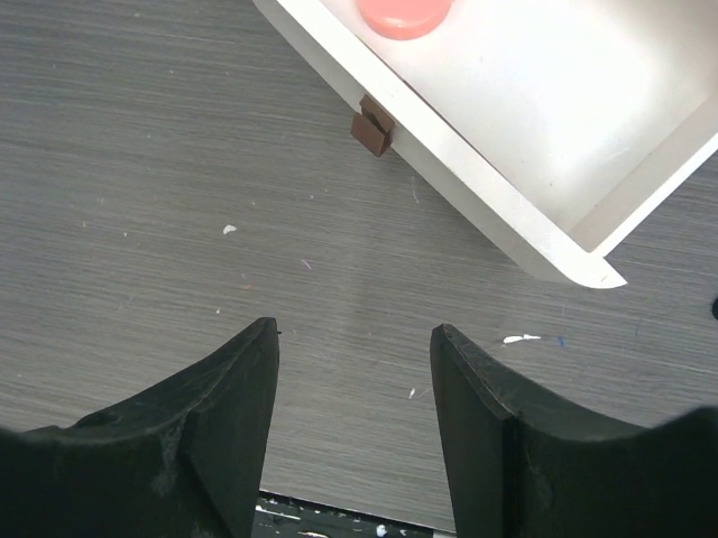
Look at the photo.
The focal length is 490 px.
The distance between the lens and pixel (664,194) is 205 millimeters.
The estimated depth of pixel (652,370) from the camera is 346 millimeters.
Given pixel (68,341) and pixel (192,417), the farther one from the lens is pixel (68,341).
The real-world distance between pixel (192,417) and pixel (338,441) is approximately 304 millimeters.
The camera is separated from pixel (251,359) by 112 millimeters.
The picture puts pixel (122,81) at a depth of 379 millimeters.
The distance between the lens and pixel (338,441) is 361 millimeters.
